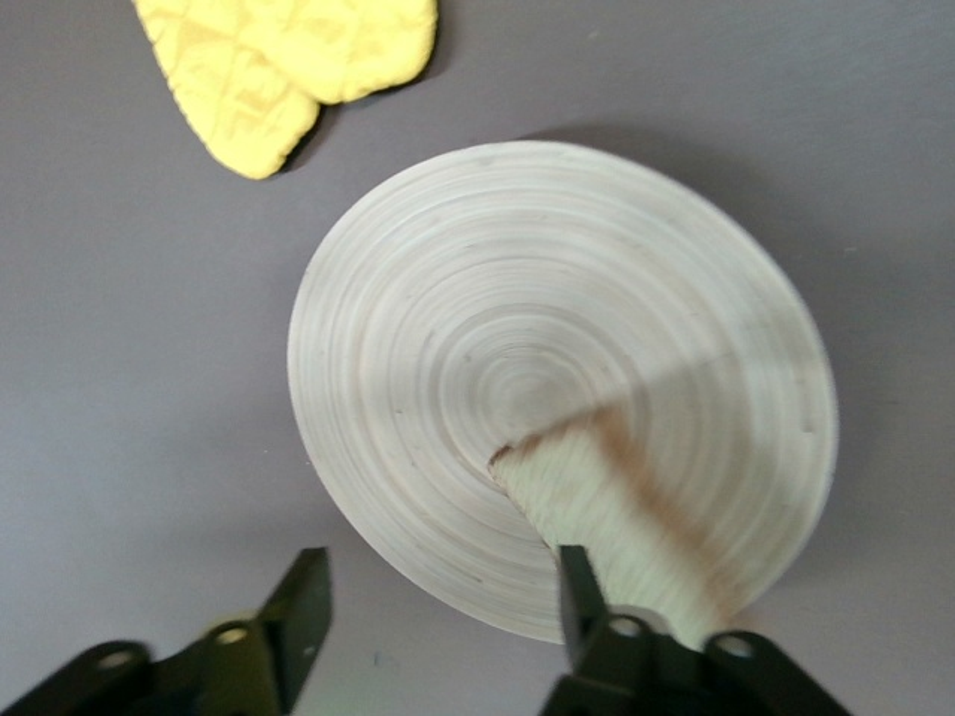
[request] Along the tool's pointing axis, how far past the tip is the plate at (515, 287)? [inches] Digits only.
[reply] 6.2
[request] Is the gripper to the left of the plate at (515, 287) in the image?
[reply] Yes
